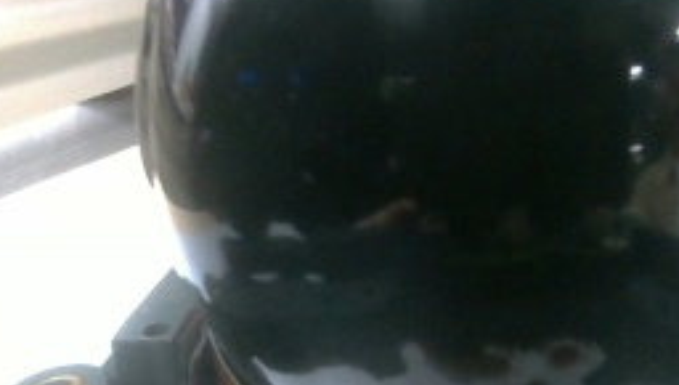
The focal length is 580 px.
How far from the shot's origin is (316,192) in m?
0.050

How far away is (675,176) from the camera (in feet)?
0.146

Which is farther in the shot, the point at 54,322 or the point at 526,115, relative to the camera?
the point at 54,322

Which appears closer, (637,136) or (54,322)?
(637,136)

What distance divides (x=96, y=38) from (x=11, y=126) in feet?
0.961

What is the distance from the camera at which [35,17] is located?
1363mm

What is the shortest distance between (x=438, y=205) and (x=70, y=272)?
0.911 ft

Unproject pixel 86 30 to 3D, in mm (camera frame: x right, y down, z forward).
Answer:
(-612, -390, 1465)

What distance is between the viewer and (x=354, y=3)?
45mm

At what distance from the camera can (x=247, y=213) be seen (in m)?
0.054

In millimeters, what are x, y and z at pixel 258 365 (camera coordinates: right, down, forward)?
(-9, 20, 65)

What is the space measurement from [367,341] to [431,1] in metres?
0.031

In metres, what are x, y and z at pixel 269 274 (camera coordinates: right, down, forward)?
(-0.007, 0.008, 0.056)

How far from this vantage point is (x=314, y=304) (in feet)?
0.180

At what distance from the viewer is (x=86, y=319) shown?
252 millimetres

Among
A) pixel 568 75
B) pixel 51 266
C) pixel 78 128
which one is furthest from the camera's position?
pixel 78 128

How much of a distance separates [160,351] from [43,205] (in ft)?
1.037

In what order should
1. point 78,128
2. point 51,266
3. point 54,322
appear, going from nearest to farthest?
point 54,322 < point 51,266 < point 78,128

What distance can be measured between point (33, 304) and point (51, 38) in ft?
4.350

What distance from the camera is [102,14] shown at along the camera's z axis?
148.3 cm

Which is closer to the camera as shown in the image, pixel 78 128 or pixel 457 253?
pixel 457 253

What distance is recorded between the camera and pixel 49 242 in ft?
1.039
